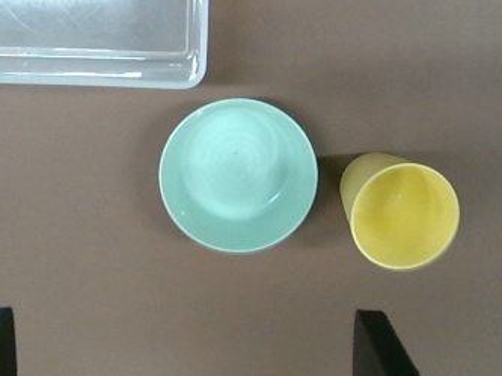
Moving the yellow cup away from the photo's centre by pushing: which side is the pusher on, left or right? -> left
Would the centre of the photo get closer to the yellow cup if the yellow cup were nudged slightly rightward? -> no
